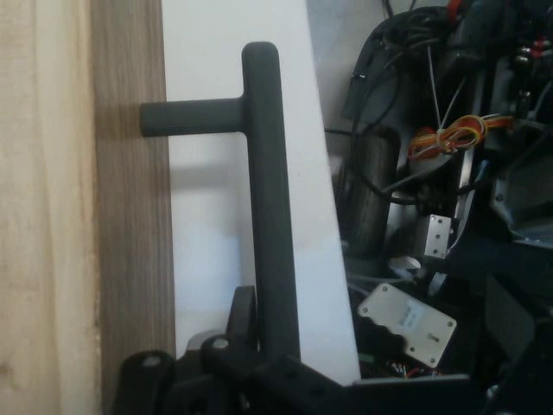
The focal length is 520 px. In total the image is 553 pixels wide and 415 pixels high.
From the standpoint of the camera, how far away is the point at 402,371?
58.8 cm

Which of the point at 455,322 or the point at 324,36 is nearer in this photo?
the point at 455,322

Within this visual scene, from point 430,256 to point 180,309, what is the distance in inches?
12.25

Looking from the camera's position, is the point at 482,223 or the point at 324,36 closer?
the point at 482,223

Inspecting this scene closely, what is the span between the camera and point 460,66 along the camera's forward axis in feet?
1.791

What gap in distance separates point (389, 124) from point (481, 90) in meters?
0.148

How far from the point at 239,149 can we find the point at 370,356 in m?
0.388

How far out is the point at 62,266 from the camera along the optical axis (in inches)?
4.53

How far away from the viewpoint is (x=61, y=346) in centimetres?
11.4

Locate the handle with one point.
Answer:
(269, 174)

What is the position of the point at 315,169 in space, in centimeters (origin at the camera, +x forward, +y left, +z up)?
(27.0, -2.0, 1.9)

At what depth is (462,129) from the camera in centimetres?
50.8

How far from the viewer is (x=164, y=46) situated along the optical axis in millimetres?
278

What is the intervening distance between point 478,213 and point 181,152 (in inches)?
15.85

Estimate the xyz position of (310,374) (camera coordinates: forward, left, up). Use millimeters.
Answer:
(109, -7, -35)

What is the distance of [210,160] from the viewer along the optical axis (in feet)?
0.891

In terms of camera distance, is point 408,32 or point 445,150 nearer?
point 445,150

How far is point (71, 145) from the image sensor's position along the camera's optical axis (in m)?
0.117
